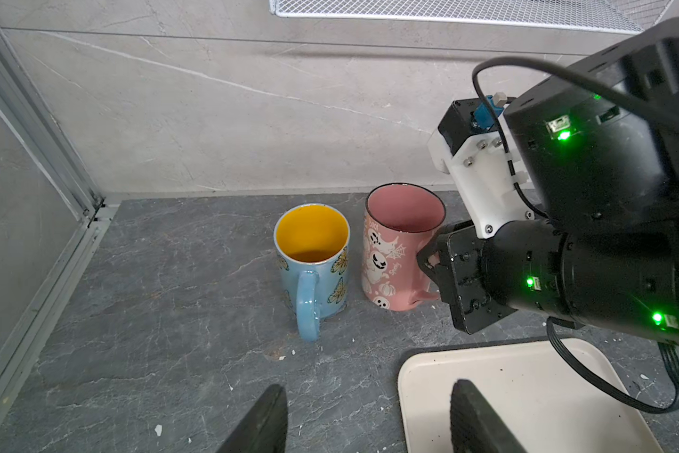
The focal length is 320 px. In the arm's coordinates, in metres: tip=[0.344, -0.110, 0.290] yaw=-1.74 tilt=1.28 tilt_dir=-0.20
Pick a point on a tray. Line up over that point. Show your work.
Tray: at (529, 396)
Spot straight below the gripper: below the image
Offset right in the image ~ 0.212 m
Offset up in the image ~ 0.102 m
Image right, in the arm's axes = (cos(yaw), sin(yaw)) = (cos(-1.74), sin(-1.74)) = (-0.168, -0.986)
Image up, in the arm's axes = (-sin(yaw), cos(yaw)) = (0.986, -0.168)
Move = offset right * image right + offset up * image up = 0.212 * (-0.168, -0.986) + 0.102 * (0.986, -0.168) = (0.065, -0.226) m
New position = tip + move = (0.344, -0.110) + (0.065, -0.226) = (0.409, -0.336) m
Length of the move = sqrt(0.065**2 + (-0.226)**2) = 0.235 m
Lined up already (within 0.02 m)? 0.235 >= 0.02, so no
